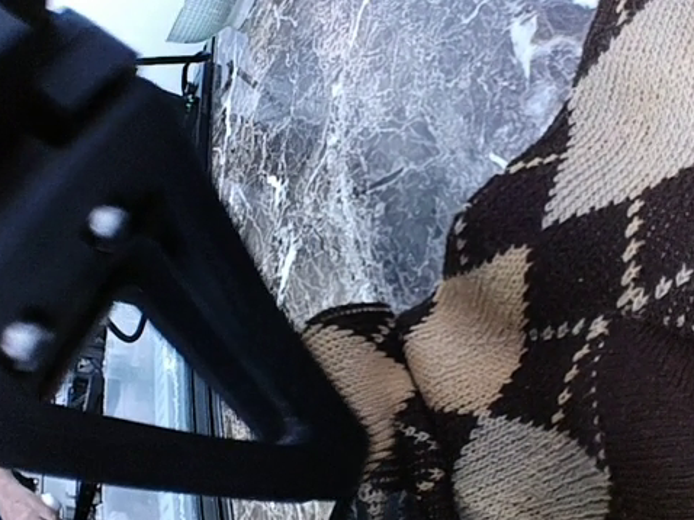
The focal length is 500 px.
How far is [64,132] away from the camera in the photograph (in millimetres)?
65

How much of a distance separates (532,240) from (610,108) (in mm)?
29

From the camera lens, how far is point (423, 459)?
9.2 centimetres

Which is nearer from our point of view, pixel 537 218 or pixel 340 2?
pixel 537 218

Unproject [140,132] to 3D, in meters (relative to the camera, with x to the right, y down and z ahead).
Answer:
(-0.034, -0.020, 0.074)

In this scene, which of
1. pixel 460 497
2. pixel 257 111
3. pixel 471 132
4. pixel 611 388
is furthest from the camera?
pixel 257 111

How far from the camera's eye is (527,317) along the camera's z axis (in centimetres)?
8.3

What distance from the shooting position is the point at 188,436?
0.074m

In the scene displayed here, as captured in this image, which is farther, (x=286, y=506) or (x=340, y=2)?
(x=340, y=2)

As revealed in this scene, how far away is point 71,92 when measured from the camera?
0.059 meters

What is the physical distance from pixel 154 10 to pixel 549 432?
0.624 m

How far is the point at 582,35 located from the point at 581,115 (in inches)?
0.97

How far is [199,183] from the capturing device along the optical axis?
0.276ft

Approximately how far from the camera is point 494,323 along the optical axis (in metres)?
0.090

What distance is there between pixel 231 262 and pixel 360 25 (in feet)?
0.470

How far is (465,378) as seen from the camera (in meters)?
0.093

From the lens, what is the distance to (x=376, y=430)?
0.093m

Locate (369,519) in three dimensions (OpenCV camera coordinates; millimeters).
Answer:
(4, 47, 82)

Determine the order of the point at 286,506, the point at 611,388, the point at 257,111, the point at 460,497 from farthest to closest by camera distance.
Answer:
the point at 257,111 → the point at 286,506 → the point at 460,497 → the point at 611,388

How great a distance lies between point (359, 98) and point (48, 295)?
0.453ft

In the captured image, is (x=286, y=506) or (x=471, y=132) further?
(x=286, y=506)

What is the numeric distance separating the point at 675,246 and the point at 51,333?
93 millimetres

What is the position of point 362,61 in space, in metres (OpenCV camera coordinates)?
(0.005, -0.076, 0.181)
